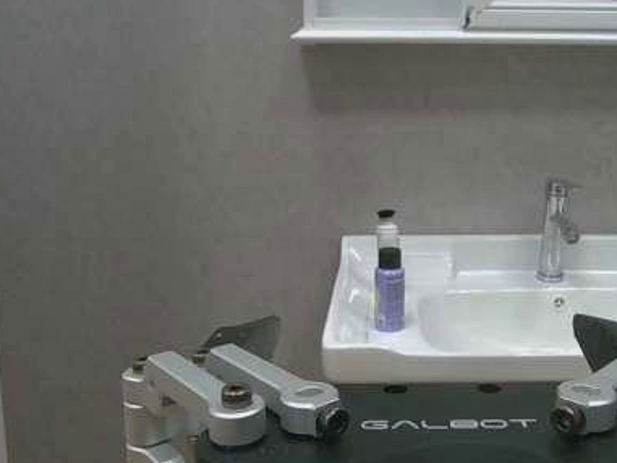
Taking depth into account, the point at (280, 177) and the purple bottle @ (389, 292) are forty-one centimetres apart.
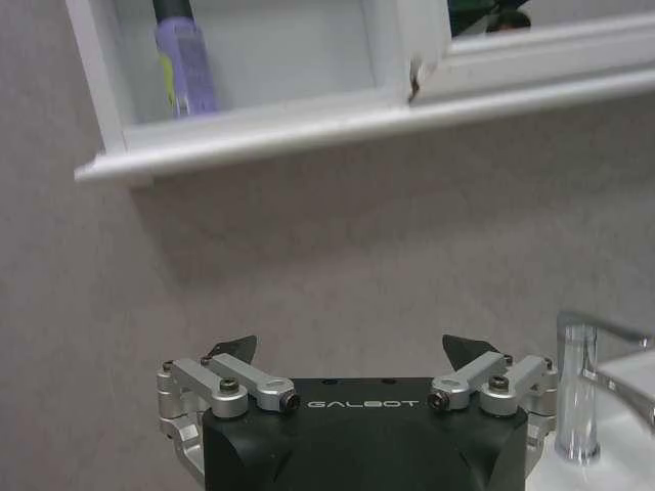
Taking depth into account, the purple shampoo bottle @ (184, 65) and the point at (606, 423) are sixty-nine centimetres apart.
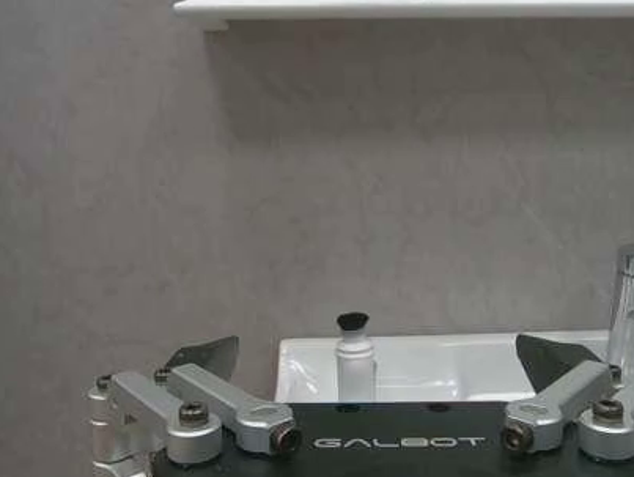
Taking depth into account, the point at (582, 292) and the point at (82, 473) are sixty-seven centimetres apart.
